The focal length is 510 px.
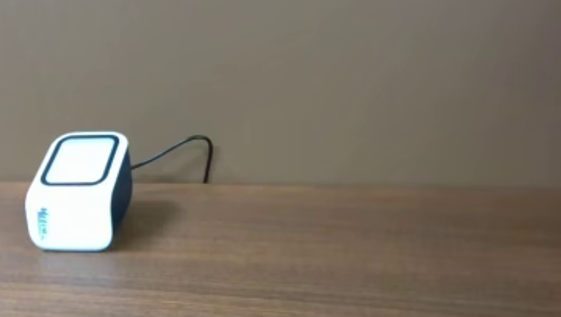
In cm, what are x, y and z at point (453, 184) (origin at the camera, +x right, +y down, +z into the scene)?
(19.8, 3.2, 62.3)

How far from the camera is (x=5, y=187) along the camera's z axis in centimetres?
62.6

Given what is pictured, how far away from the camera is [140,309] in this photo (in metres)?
0.398

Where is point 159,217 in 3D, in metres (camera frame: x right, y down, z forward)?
(-0.134, 0.065, 0.546)

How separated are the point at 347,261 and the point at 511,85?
0.270 metres

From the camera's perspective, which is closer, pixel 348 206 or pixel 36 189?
pixel 36 189

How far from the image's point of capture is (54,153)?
512mm

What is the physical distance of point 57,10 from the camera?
56.7 cm

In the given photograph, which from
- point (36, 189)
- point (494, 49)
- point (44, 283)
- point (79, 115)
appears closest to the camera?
point (44, 283)

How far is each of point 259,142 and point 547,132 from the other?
0.313 m

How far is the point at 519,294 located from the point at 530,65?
0.256 meters

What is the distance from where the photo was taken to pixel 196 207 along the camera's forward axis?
0.571 metres

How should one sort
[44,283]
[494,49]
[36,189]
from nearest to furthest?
1. [44,283]
2. [36,189]
3. [494,49]

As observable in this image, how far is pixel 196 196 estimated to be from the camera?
0.597 meters

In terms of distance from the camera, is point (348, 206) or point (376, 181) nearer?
point (348, 206)

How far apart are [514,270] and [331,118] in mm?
246

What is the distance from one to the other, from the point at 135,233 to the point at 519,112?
0.430 metres

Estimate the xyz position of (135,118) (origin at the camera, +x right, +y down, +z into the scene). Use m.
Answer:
(-0.178, -0.049, 0.611)

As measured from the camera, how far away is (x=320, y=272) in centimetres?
45.2

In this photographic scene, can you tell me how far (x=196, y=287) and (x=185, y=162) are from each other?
23.3 cm

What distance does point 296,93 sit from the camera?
1.943 ft

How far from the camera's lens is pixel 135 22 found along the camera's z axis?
570 mm

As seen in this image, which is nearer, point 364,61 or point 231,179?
point 364,61
